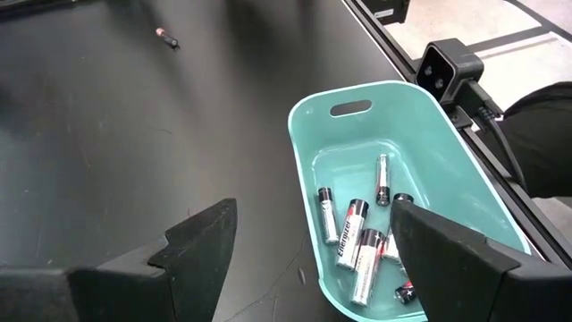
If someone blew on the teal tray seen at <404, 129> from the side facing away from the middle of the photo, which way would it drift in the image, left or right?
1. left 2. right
1
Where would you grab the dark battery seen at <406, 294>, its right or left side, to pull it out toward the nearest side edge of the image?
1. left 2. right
2
